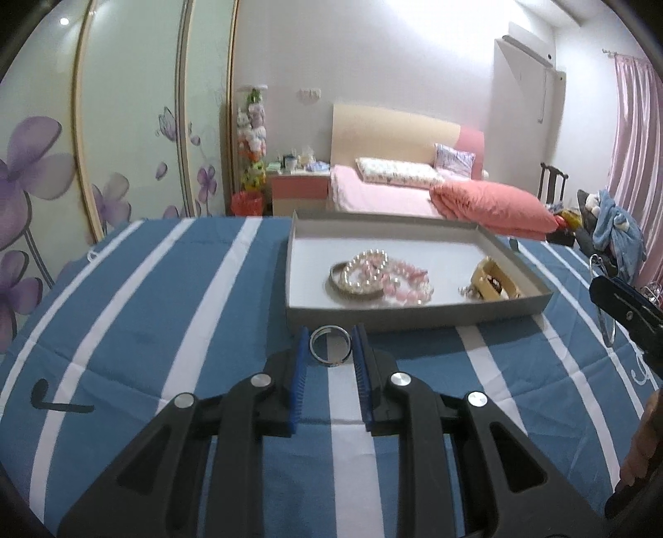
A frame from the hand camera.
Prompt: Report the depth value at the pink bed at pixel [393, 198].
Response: 1487 mm

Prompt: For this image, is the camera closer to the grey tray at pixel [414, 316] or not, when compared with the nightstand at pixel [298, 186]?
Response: Yes

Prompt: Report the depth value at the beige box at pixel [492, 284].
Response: 260 mm

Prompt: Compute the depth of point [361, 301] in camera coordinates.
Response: 257 mm

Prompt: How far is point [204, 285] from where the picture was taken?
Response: 264 mm

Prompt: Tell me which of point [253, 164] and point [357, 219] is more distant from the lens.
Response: Point [253, 164]

